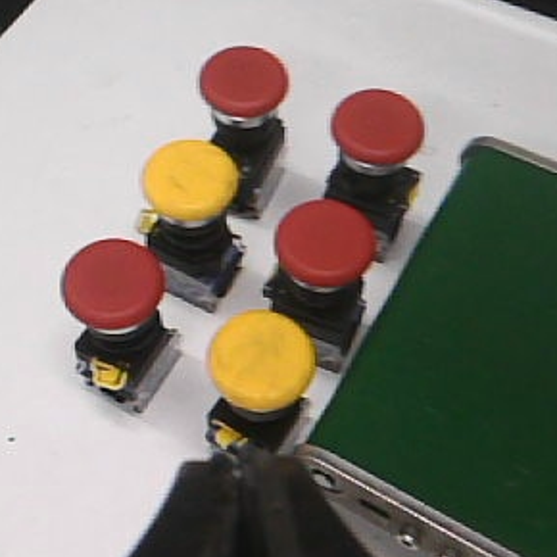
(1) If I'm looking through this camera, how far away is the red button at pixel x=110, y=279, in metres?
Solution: Close to 0.342 metres.
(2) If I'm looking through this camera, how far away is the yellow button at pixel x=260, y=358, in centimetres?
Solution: That's 32.6 centimetres.
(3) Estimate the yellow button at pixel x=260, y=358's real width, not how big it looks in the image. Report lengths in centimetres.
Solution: roughly 3.7 centimetres
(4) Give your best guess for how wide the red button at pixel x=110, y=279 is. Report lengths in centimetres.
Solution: Around 3.7 centimetres, I'd say.
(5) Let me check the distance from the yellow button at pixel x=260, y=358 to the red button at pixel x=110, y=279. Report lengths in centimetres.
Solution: Around 6.3 centimetres.
